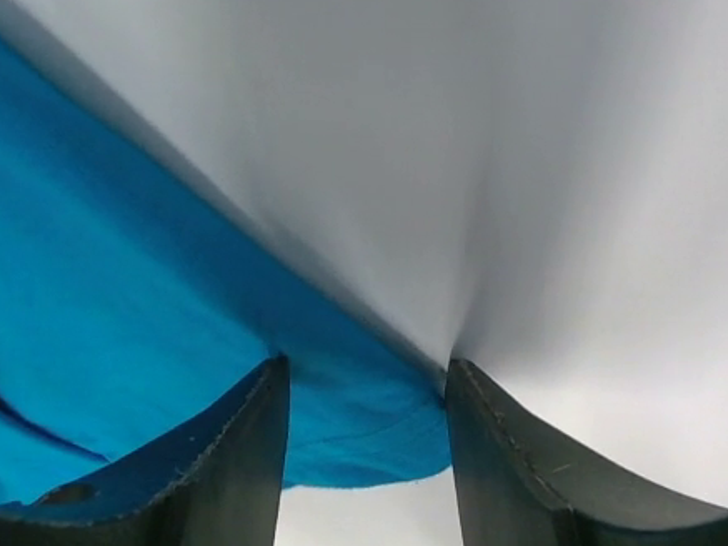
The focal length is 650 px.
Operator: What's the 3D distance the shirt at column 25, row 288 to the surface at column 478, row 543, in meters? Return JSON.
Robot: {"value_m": 0.119}
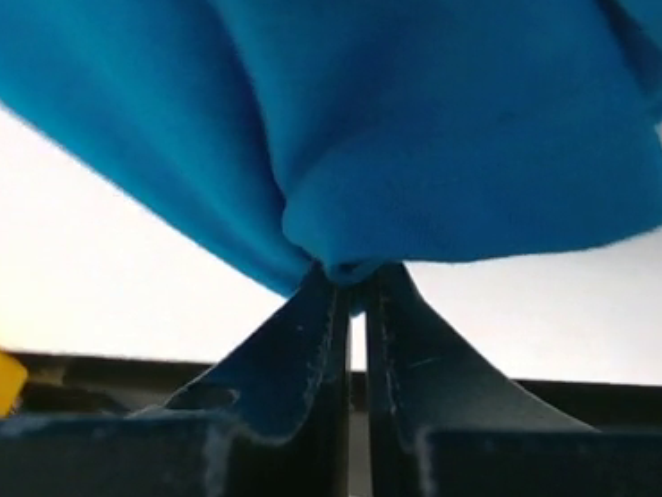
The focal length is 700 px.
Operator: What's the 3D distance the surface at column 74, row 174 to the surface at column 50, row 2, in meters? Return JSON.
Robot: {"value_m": 0.067}
